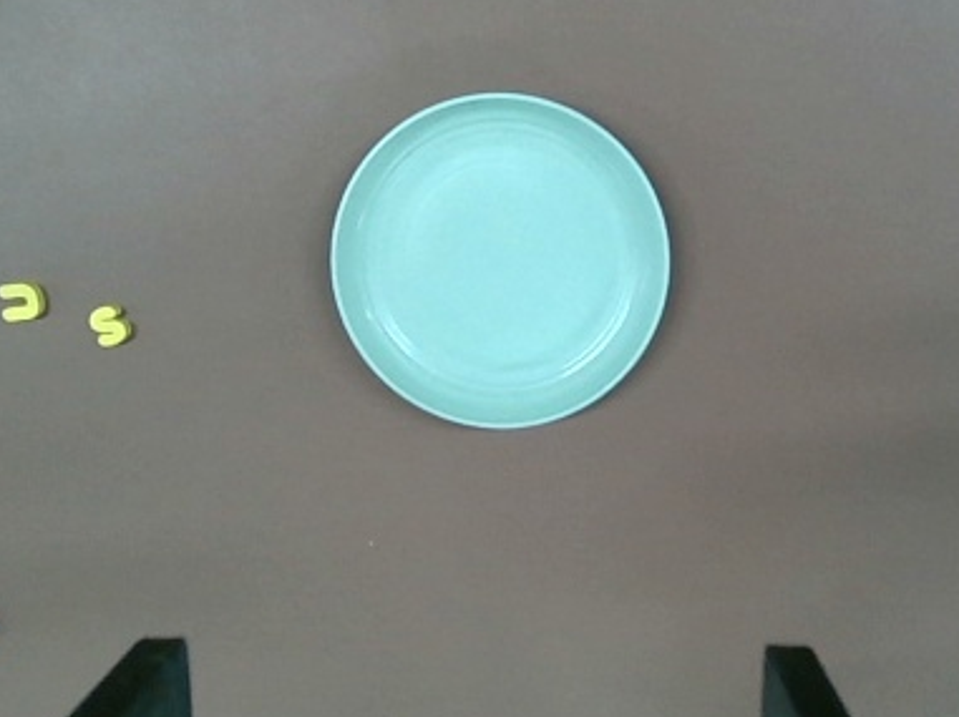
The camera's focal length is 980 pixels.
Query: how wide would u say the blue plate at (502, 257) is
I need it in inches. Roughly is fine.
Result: approx. 8 inches
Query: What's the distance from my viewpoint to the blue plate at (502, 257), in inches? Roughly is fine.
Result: approx. 23 inches
